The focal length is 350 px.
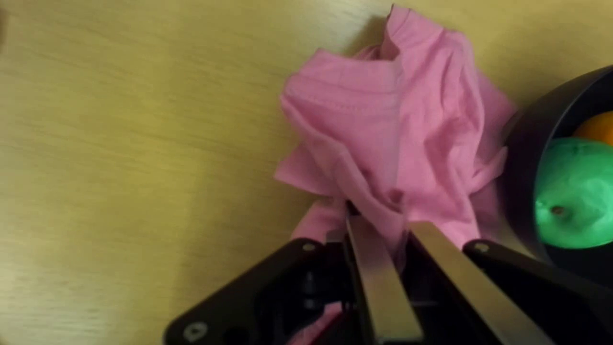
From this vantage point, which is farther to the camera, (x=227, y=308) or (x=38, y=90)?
(x=38, y=90)

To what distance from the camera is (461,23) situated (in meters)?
0.27

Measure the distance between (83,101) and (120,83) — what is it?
1.01 inches

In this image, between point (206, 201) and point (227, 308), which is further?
point (206, 201)

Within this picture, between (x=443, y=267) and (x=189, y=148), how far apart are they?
7.41 inches

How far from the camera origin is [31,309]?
235 mm

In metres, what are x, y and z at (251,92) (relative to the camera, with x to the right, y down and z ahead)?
(-0.039, -0.056, 0.240)

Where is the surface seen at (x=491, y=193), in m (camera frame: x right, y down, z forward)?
(0.133, 0.014, 0.255)

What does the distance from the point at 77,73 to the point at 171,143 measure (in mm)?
69

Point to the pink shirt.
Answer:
[426,129]

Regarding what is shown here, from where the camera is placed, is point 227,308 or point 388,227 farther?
point 388,227

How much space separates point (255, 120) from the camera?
24.3 centimetres

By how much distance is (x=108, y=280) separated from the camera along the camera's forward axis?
0.793 feet

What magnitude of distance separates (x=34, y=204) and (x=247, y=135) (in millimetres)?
141

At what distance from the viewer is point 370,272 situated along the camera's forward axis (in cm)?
9.5

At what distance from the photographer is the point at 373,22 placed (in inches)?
9.94

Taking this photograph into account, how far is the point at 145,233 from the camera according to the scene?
0.24 metres

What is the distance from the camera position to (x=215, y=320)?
0.08m
